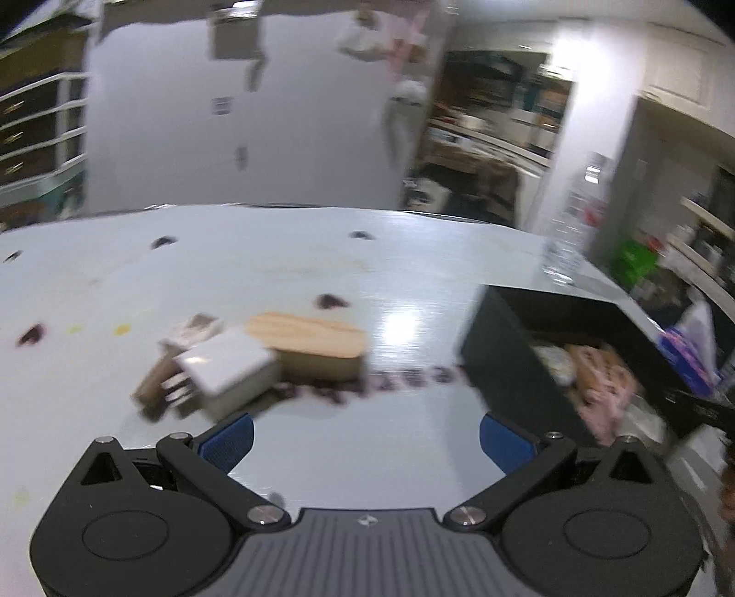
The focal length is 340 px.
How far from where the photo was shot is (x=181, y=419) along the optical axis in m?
0.18

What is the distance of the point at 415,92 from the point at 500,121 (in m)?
2.22

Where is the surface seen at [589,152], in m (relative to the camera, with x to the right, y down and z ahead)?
(1.173, -0.964, 1.335)

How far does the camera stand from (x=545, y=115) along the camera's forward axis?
1587 mm

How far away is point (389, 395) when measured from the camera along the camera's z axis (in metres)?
0.24

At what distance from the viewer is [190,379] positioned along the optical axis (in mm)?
182

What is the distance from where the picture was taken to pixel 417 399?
0.24 m

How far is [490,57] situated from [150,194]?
8.648 ft

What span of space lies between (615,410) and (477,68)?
322.4 cm

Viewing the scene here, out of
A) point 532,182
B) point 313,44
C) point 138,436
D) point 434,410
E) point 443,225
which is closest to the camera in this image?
point 138,436

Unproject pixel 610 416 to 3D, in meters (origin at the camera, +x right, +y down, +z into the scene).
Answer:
(0.185, 0.061, 0.207)

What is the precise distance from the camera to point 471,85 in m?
2.63

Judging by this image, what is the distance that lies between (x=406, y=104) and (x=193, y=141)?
681mm

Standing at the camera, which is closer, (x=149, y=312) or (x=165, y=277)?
(x=149, y=312)

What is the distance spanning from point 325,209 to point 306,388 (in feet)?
1.17

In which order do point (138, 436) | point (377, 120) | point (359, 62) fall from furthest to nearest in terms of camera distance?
point (377, 120)
point (359, 62)
point (138, 436)

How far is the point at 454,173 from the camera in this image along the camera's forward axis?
1.07m

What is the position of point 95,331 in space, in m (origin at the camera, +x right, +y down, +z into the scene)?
(-0.221, -0.003, 0.216)

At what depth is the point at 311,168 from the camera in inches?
39.56

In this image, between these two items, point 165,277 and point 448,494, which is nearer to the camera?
point 448,494

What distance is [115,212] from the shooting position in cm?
38.7

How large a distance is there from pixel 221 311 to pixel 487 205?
115.0 centimetres

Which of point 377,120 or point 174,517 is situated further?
point 377,120
